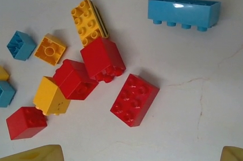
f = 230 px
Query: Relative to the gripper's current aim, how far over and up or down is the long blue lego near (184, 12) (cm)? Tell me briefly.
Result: The offset is 3.9 cm right and 3.1 cm up.
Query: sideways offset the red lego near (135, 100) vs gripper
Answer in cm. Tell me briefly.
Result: 0.7 cm left or so.
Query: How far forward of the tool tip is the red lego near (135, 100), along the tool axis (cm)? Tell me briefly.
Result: I'd say 12.8 cm.
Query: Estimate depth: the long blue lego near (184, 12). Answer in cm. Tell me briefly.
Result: Around 20.7 cm.
